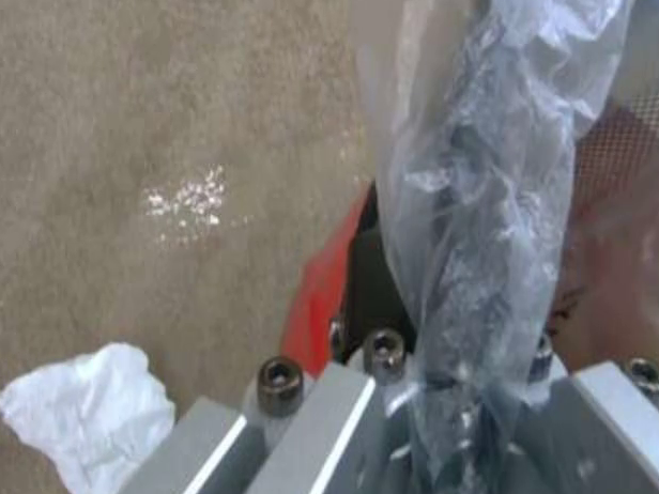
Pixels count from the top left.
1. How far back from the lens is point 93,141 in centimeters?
About 44.7 cm.
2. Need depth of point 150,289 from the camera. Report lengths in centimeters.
About 43.2 cm.
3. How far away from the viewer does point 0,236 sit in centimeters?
About 41.5 cm.
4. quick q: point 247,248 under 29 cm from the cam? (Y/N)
N.
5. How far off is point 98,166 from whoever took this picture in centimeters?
About 44.3 cm.
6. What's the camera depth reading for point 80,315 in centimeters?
About 41.6 cm.
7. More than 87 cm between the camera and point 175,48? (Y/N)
N.
